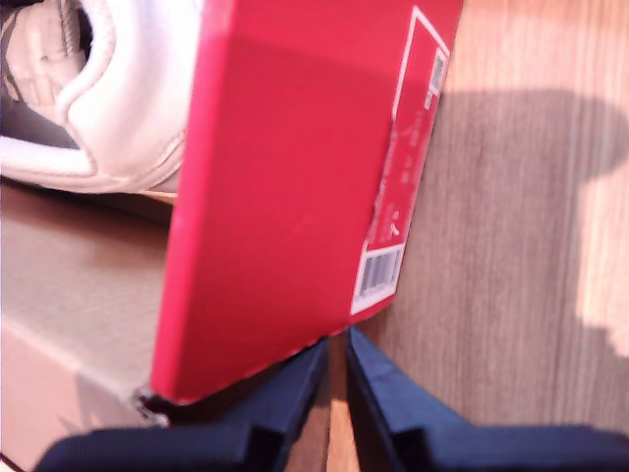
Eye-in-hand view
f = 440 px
[request] How much more distant than point [556, 232] is point [80, 40] in millimetres? Leave out the unit.
[reply] 48
[request] how far is the red shoebox at [285, 196] from point [454, 456] in real life
(Unit: millimetres) Leave out the unit.
[reply] 52
[request] Taking depth into account, what's the distance between point [496, 193] and point [556, 232] in millimetres? Leave out the unit.
[reply] 21
[request] Would you say point [597, 327] or point [366, 141] is farther from the camera?
[reply] point [597, 327]
[request] distance from camera to the red shoebox at [285, 196] in millimetres? Leave out the unit.
[reply] 85
[request] How far into the scene is point [454, 456], counting from the camera in millimetres? Leave out the unit.
[reply] 53
[request] Can you tell how far point [496, 193] is from the camera in millimetres? Leave out the unit.
[reply] 138
[request] depth of point [149, 146]
(Unit: millimetres) Leave out the unit.
[reply] 128
